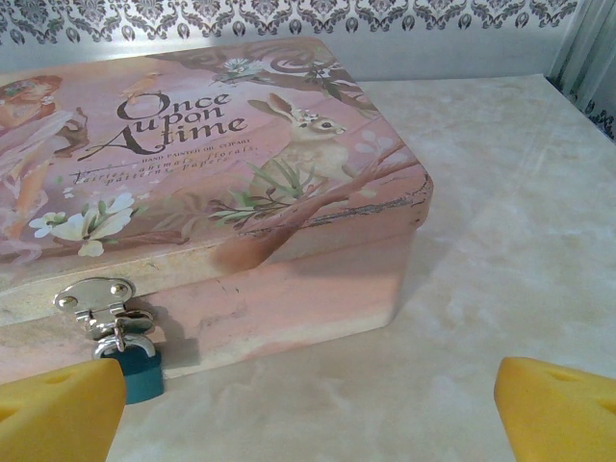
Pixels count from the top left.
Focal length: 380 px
L/R offset to the lid from the tips? Roughly is fine. Answer in a sentence. -> Measured left/right from the fingertips, the lid sits 0.06 m left.
Camera distance of the lid? Roughly is fine. Answer in a sentence. -> From the viewpoint of this photo, the lid is 0.15 m away.
